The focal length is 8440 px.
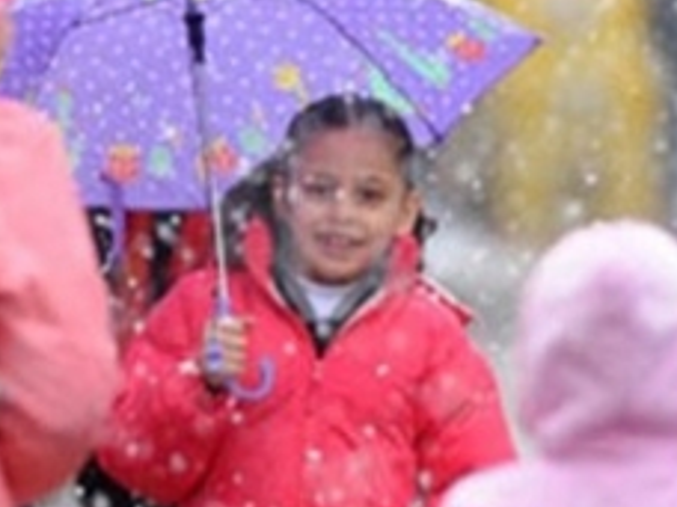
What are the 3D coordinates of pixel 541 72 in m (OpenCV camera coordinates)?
(1.28, -1.14, 52.96)

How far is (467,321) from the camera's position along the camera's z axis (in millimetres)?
13762

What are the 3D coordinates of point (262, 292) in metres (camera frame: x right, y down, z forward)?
(-0.12, 0.06, 13.43)

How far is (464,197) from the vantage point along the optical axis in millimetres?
57061

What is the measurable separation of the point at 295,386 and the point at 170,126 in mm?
1276

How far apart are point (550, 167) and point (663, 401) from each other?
4339 centimetres

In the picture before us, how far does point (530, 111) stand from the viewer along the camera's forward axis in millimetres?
53491

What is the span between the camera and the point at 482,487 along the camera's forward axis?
10310mm

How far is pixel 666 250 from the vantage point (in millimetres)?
10086

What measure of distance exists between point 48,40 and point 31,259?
407 cm

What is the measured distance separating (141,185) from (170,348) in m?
1.23

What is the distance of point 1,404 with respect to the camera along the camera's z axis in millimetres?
10377

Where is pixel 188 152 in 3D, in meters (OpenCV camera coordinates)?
(-0.26, -0.17, 14.49)

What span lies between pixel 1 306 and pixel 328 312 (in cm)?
310

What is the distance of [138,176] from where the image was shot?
1464 cm

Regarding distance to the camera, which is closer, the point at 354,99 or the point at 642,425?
the point at 642,425

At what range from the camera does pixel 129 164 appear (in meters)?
14.6

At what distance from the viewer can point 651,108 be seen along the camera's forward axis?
169 ft

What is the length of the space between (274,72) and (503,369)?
2553cm

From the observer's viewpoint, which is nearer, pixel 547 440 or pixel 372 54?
pixel 547 440
